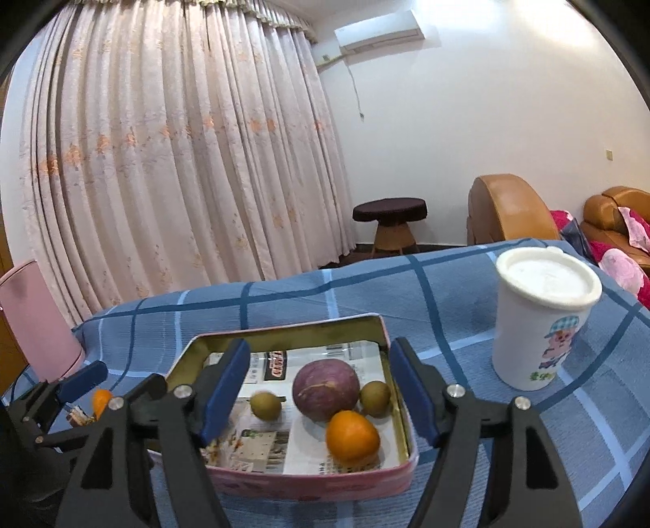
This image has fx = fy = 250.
the surface at x=285, y=337 rearward offset from the surface at x=278, y=421 (centimetres) = 6
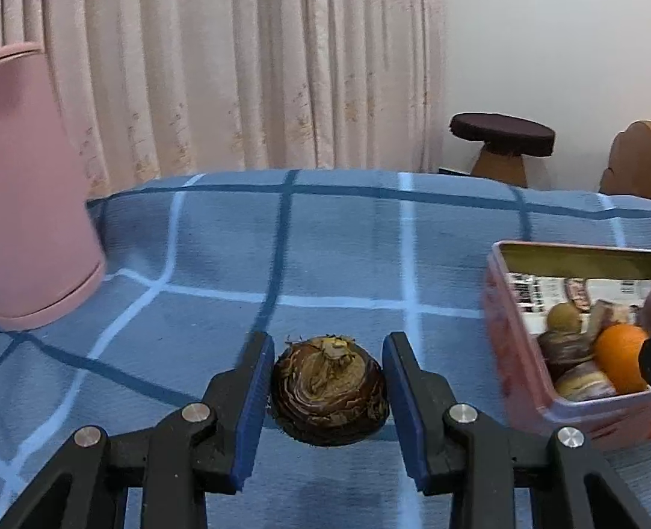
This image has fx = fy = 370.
the surface at x=468, y=49 rearward offset from the surface at x=337, y=36 (centimetres) = 69
